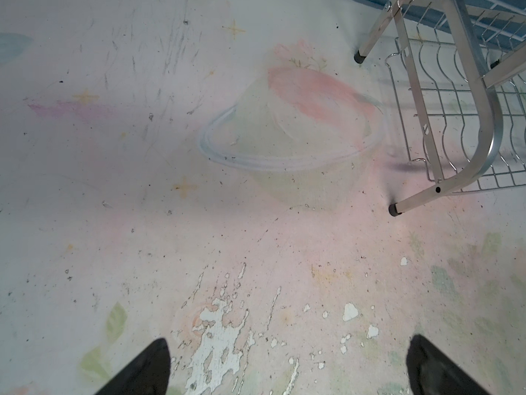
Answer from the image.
Operator: Say whether the arm needs to shift left or right to align with the dish rack at [490, 129]. Return JSON.
Robot: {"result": "right"}
Operator: how far do I still have to push forward to be even with the dish rack at [490, 129]
(in meters) Return JSON.
Robot: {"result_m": 0.154}
